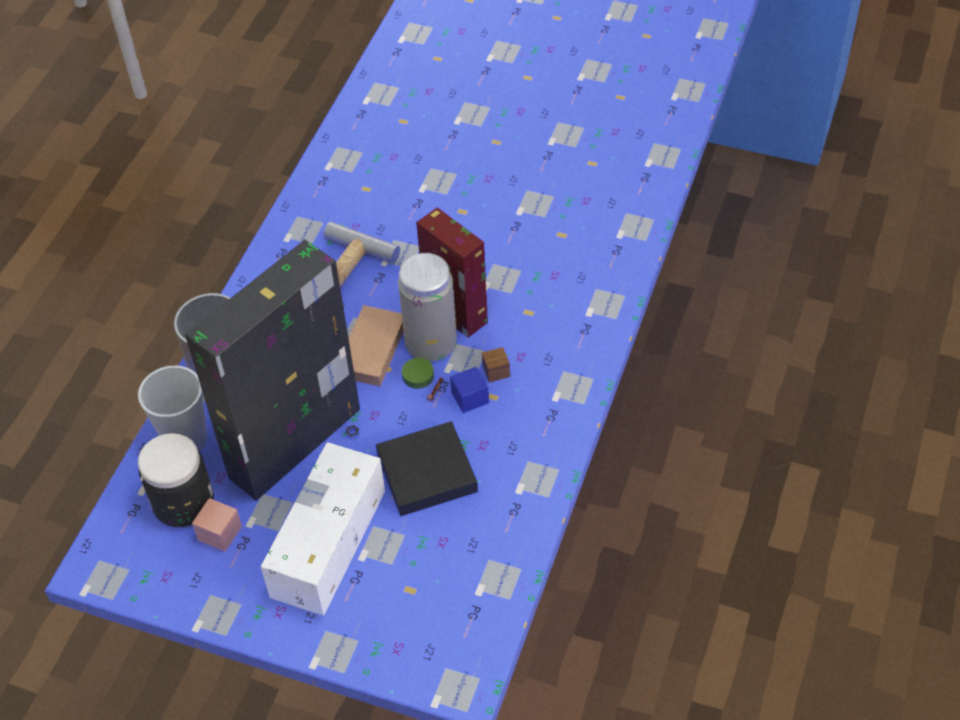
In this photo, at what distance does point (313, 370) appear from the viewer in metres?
1.80

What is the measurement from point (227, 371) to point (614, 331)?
0.58m

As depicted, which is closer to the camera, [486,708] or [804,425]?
[486,708]

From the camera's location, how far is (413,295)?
1883mm

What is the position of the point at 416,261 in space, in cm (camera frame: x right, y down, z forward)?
(-8.1, -12.6, 189.8)

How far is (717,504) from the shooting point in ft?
8.69

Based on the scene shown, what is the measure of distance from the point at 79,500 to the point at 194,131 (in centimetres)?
96.4

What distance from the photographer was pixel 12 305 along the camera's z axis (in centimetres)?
298.9

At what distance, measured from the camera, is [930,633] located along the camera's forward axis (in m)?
2.48

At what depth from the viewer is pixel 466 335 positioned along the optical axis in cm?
200.5

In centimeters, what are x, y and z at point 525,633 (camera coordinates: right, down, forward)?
(5.4, 32.3, 175.2)

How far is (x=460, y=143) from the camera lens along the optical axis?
2.24 meters

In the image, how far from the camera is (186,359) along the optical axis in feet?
6.34

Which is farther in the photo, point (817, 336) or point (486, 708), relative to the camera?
point (817, 336)

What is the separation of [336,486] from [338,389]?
146 millimetres

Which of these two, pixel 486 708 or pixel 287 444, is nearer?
pixel 486 708

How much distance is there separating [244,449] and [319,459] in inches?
3.65
